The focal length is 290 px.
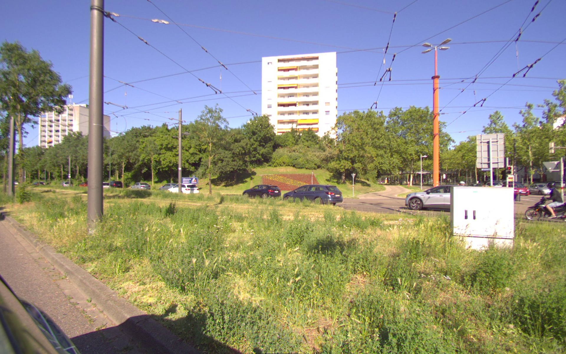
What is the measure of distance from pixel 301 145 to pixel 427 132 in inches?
1233

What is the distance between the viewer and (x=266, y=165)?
5452 cm

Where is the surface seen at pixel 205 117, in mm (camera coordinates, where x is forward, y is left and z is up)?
(25533, 6307, 4921)

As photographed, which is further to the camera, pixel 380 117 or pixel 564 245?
pixel 380 117

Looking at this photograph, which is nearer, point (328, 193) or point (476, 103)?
point (476, 103)

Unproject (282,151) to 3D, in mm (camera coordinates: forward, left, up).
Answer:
(57006, -781, 4661)

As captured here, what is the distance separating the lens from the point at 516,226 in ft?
20.3

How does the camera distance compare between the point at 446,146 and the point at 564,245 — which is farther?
the point at 446,146

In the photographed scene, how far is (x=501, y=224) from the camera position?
6.31 metres

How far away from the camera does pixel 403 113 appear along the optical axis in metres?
73.3

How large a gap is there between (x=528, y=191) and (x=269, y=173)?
3582 centimetres

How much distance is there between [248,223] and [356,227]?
324 centimetres

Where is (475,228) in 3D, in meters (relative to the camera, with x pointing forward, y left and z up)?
(6.46, -4.33, -1.12)

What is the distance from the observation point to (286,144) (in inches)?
2316

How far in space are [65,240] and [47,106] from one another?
40.4 ft

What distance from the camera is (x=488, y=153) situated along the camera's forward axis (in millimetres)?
29130

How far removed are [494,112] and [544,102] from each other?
704 inches

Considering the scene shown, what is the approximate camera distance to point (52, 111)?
15.3 metres

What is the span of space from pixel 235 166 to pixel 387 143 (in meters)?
39.8

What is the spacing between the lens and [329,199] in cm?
1878

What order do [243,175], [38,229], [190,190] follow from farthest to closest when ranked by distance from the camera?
[243,175]
[190,190]
[38,229]

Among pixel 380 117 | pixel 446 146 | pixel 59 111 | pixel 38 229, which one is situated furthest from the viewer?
pixel 380 117

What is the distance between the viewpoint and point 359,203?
24.5 meters
